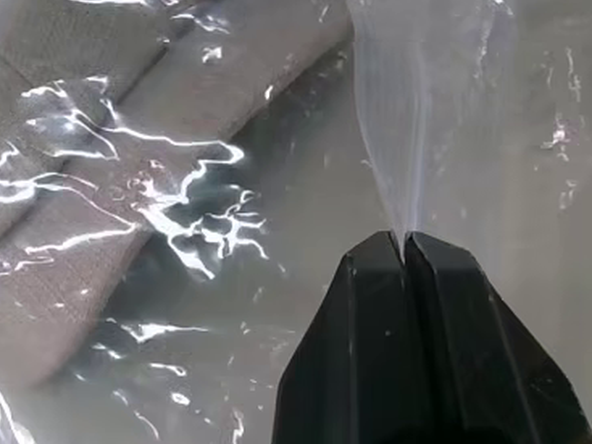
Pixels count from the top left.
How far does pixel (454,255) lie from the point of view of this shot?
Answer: 8.2 centimeters.
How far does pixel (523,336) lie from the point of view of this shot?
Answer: 7.1 centimeters.
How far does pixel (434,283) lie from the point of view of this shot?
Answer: 7.5 centimeters.
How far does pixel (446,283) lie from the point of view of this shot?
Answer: 7.5 centimeters.
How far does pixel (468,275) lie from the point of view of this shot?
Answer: 7.8 centimeters.
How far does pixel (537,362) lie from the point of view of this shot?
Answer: 6.9 centimeters.
